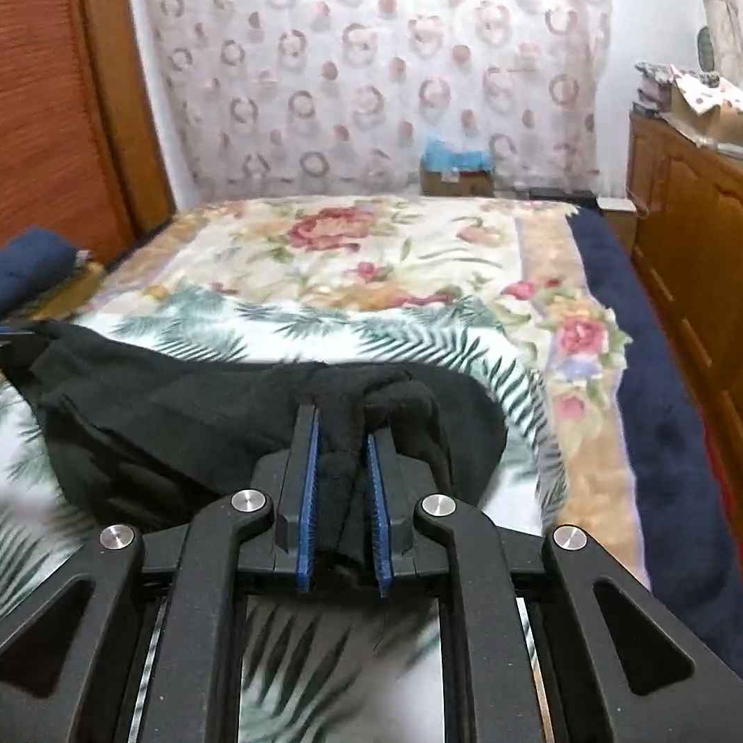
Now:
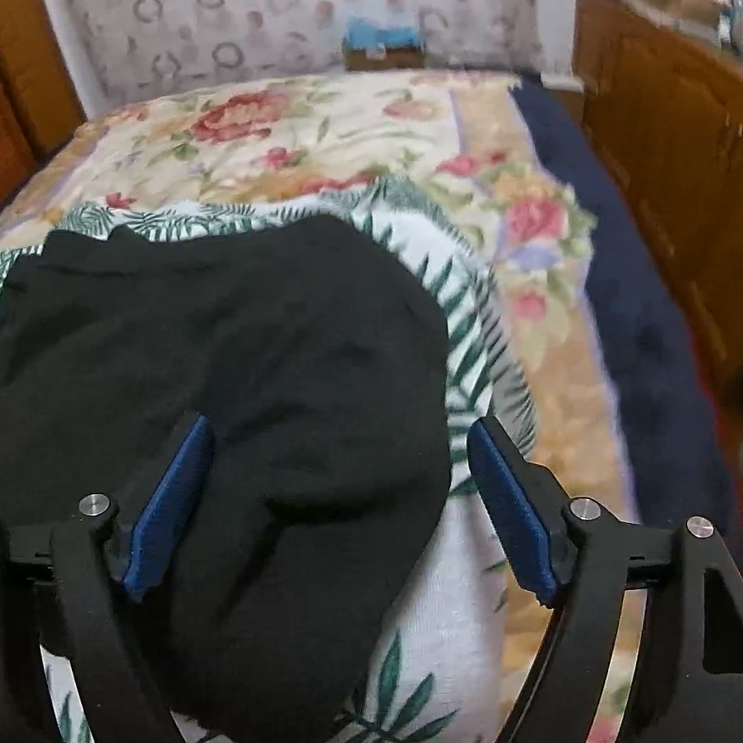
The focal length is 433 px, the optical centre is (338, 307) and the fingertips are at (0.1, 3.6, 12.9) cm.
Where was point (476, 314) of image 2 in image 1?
[530, 407]
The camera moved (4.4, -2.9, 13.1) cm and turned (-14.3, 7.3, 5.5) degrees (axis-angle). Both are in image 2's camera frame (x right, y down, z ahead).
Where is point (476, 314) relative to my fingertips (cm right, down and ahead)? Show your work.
In image 1: (530, 407)
Lens distortion: too large to triangulate
Depth ≈ 18.5 cm
Right of the camera ≈ 6.1 cm
Down from the camera ≈ 0.3 cm
From the fingertips = (right, down, depth) - fingertips = (6.1, 0.3, 18.5) - (0.1, 3.6, 12.9) = (6.0, -3.3, 5.6) cm
Between the fingers? no
